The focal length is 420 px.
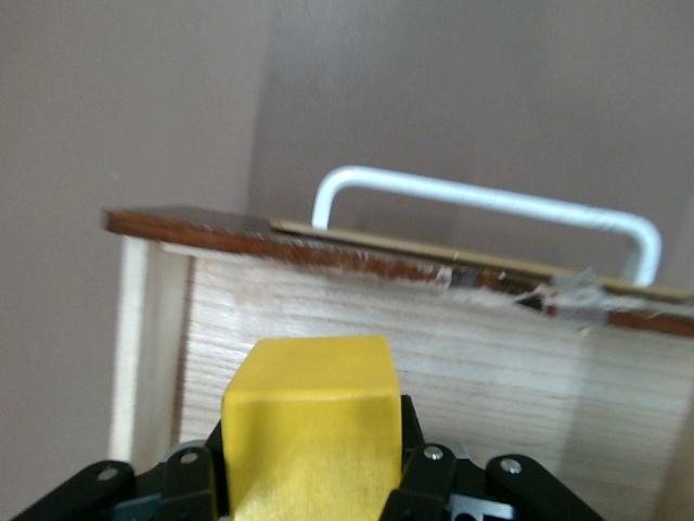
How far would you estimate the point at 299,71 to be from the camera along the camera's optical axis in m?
0.316

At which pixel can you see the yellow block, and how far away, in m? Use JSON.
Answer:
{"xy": [310, 417], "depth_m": 0.118}

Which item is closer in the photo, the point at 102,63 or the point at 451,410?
the point at 451,410

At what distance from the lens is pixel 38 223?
1.122ft

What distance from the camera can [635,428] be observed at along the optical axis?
25.5 cm

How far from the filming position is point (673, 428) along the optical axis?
9.98 inches

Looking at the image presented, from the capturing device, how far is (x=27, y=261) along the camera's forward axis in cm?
34.8

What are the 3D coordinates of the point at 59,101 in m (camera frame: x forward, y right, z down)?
(0.327, -0.229, -0.126)

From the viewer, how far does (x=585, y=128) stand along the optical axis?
1.044ft

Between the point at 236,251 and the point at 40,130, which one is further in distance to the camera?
the point at 40,130

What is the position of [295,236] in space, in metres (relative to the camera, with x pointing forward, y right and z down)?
(0.186, -0.024, -0.012)

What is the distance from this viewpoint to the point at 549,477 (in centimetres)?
10.2

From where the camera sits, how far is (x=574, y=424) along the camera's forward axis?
256mm

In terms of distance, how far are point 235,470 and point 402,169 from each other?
260 millimetres

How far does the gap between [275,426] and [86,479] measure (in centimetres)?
4.8

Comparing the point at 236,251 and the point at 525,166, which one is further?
the point at 525,166

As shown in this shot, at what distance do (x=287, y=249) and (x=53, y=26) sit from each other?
0.993 feet

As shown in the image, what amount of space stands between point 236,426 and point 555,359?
201 millimetres
